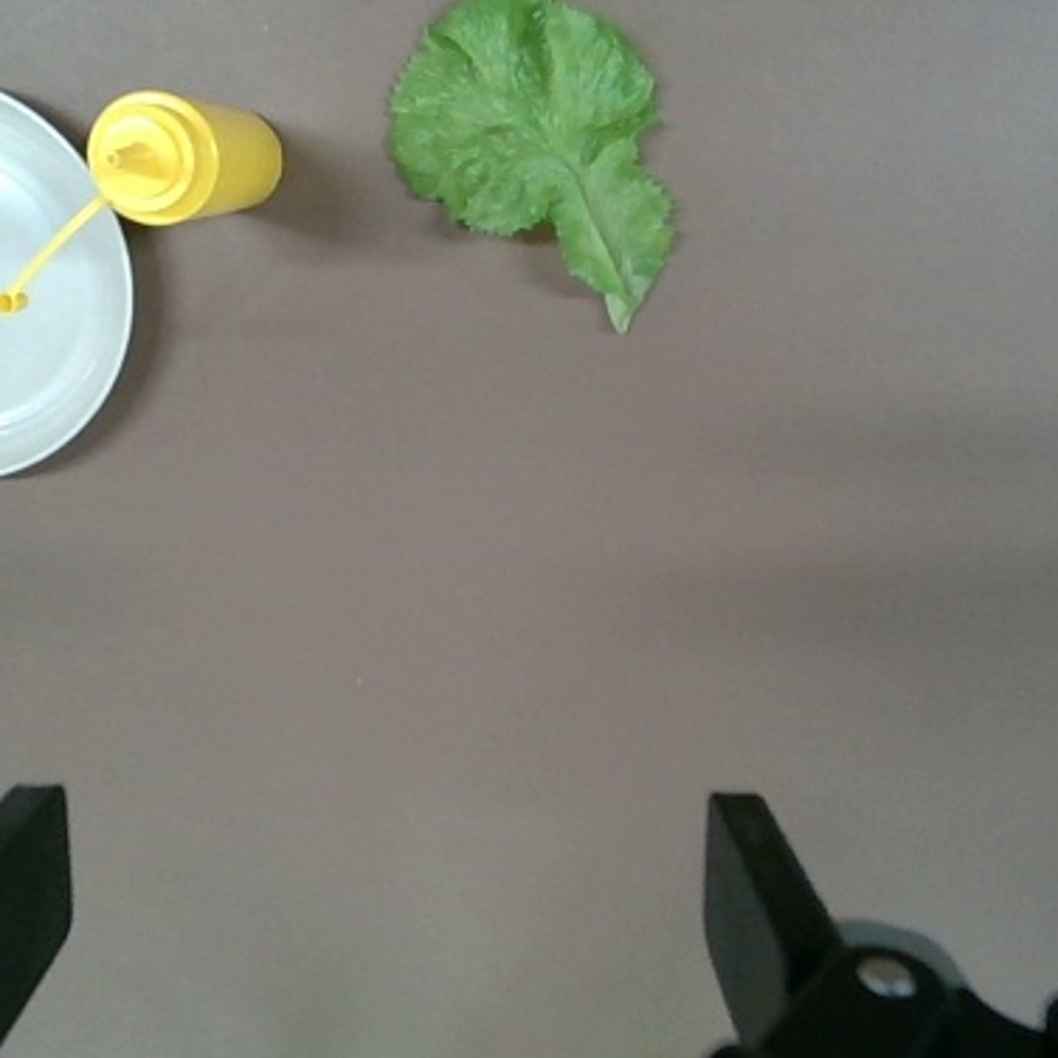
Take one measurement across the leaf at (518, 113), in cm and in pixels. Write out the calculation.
Physical size ≈ 14.3 cm
Endpoints: (420, 48), (671, 214)
Apparent size = √((671 - 420)² + (214 - 48)²) = 301 px
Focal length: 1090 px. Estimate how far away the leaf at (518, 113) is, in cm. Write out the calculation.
Depth = focal length · physical size / apparent size = 1090 · 14.3 / 301 = 51.8 cm
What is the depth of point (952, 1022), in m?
0.099
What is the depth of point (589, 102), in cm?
50.2
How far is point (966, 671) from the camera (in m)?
0.577
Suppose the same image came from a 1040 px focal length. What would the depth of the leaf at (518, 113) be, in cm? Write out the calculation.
Depth = focal length · physical size / apparent size = 1040 · 14.3 / 301 = 49.4 cm
